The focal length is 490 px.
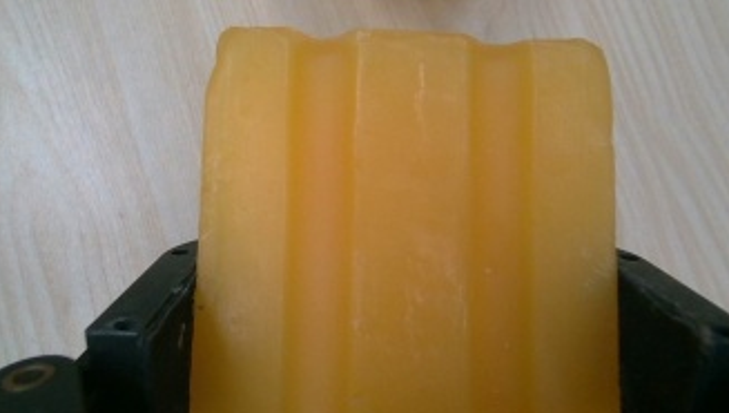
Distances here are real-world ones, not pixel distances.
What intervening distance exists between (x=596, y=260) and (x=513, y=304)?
0.050 ft

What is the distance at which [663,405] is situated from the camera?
7.0 cm

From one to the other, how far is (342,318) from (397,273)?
1.1cm

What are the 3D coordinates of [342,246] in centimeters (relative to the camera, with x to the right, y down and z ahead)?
(-0.3, 0.6, 7.4)

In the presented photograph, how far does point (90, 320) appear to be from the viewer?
0.15m

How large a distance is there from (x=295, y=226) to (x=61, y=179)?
0.12m

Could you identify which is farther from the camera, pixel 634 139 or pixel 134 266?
pixel 634 139

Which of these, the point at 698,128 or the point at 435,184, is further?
the point at 698,128

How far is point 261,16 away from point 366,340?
146 mm

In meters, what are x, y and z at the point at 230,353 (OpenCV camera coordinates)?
(-0.021, 0.023, 0.074)

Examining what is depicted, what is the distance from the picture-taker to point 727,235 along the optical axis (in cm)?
19.7

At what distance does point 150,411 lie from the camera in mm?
63

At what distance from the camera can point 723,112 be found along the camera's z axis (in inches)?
8.10

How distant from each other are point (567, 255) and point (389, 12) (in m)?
0.14

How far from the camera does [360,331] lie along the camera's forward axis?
0.07 meters

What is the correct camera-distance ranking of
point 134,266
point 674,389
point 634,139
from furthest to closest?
1. point 634,139
2. point 134,266
3. point 674,389

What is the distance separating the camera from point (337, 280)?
7.4 cm

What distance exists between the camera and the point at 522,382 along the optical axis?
7.4 centimetres

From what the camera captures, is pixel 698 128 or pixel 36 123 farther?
pixel 698 128

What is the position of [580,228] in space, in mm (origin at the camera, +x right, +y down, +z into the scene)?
(34, 4, 78)

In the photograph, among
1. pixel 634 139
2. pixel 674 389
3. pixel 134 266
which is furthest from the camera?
pixel 634 139

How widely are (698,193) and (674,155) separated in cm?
1.8

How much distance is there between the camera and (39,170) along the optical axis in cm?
15.8
